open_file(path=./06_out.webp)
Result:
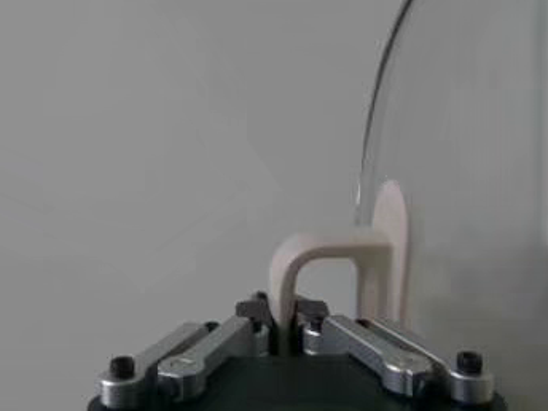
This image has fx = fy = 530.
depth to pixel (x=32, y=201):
27.3in
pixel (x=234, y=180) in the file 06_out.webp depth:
26.2in
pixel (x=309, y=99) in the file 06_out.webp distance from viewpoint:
24.7in
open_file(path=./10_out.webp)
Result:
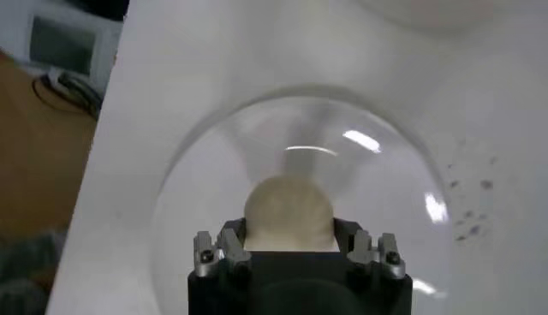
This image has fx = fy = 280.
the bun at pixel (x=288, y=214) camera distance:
8.7in
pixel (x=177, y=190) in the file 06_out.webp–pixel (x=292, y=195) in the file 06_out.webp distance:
5.8in
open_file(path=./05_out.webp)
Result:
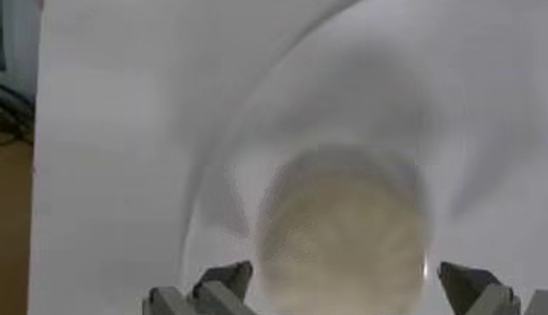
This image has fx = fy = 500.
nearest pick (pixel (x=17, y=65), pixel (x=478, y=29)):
pixel (x=478, y=29)
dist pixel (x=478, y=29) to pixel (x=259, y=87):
4.6in
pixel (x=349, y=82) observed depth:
10.0in
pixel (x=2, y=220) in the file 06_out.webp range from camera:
27.8in
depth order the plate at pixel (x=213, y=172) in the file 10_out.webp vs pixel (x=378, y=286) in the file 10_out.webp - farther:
the plate at pixel (x=213, y=172) in the file 10_out.webp
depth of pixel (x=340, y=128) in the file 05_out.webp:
10.2in
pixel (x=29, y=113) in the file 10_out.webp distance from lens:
37.1in
